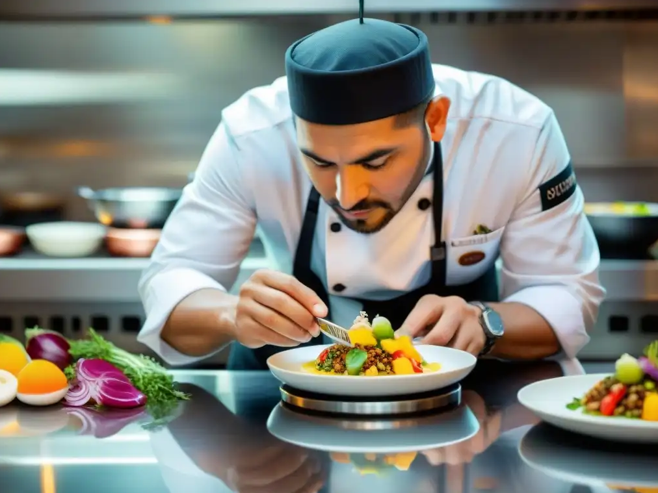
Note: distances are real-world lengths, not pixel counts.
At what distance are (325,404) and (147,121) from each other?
213cm

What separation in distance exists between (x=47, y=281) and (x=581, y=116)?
193 cm

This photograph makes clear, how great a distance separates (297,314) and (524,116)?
2.75ft

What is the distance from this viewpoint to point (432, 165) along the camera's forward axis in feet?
6.94

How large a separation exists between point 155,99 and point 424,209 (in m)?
1.60

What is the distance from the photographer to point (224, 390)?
1.72 metres

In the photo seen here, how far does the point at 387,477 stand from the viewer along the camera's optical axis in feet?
3.87

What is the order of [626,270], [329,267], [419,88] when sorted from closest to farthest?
[419,88] < [329,267] < [626,270]

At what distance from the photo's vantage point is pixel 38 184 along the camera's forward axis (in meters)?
3.46

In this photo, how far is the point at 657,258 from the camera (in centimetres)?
299

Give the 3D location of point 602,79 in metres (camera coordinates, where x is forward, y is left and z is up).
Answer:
(3.28, -0.97, 0.59)

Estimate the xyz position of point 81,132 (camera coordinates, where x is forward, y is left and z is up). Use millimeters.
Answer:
(3425, 918, 425)

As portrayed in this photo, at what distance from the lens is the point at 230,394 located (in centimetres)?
168

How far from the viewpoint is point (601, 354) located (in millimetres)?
3145

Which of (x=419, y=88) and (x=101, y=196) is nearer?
(x=419, y=88)

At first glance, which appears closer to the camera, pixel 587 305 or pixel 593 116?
pixel 587 305

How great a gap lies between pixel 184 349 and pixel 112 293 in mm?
1004

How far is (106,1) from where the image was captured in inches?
117

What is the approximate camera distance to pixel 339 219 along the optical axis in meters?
2.10

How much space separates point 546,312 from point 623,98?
1573mm

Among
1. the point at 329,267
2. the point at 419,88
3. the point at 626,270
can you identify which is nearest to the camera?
the point at 419,88

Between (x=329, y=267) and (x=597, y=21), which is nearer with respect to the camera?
(x=329, y=267)

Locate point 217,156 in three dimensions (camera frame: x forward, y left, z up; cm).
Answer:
(217, 26, 21)
